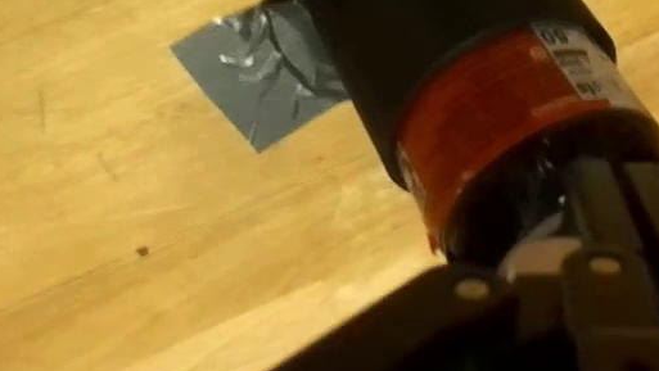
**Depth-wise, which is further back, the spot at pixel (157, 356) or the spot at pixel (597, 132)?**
spot at pixel (157, 356)

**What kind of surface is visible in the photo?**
A light wooden surface

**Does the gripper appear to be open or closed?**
It is difficult to tell

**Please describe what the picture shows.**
The picture shows dark gripper parts beside a dark cylindrical object with an orange-red label, above a pale wooden surface with a piece of shiny grey tape on it.

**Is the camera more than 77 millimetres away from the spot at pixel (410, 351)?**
yes

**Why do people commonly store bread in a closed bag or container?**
A closed bag or container helps to keep the bread from drying out.

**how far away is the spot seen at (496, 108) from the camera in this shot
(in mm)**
244

